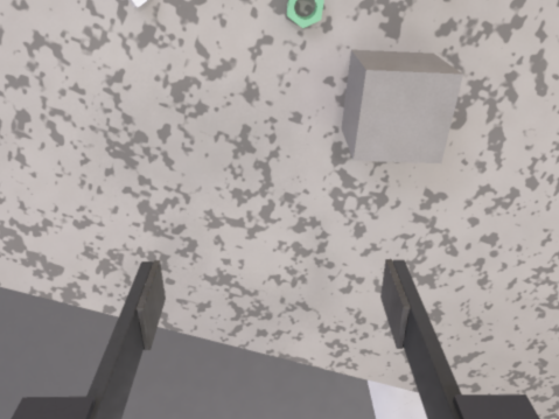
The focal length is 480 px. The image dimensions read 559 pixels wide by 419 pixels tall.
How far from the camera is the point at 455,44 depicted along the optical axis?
0.194 m

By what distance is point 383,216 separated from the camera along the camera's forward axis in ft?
0.766

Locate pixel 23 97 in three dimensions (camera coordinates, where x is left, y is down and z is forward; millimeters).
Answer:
(108, -47, 200)

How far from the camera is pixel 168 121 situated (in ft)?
0.679

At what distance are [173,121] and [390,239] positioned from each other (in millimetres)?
119

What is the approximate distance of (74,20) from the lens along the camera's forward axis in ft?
0.609

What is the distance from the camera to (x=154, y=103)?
20.3 cm

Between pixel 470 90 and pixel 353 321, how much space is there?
0.135 metres

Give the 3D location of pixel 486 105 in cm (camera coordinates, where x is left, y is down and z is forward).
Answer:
(-8.8, -4.4, 20.7)

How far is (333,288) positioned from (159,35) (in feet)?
0.491

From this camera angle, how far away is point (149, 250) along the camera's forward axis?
0.240m

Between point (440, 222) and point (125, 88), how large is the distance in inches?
6.23

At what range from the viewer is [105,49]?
0.628ft

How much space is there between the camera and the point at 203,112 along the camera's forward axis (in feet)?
0.674
